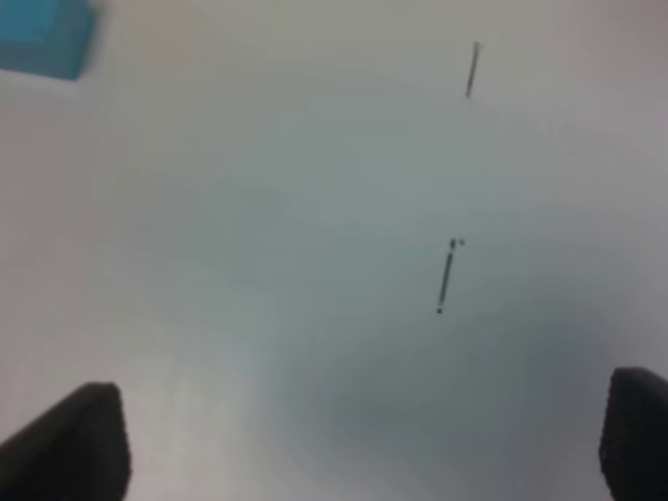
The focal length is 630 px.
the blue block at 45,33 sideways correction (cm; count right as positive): -13.4
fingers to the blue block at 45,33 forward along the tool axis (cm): 22.7
